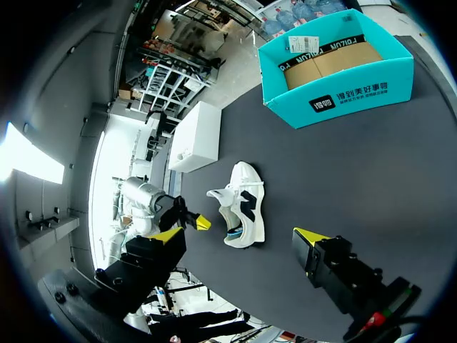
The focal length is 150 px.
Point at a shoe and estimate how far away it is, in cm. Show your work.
Pixel: (240, 199)
Opposite edges: (220, 213), (262, 197)
Span in pixels = sqrt((262 - 220)^2 + (213 - 197)^2) = 45 px
Real span ≈ 14.1 cm
Distance from the camera = focal length * real span / span in pixels = 150 * 14.1 / 45 = 47.0 cm
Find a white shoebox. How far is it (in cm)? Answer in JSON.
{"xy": [196, 139], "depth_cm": 64.2}
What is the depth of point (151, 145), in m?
3.19
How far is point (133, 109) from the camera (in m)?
3.68
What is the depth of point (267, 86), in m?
0.35
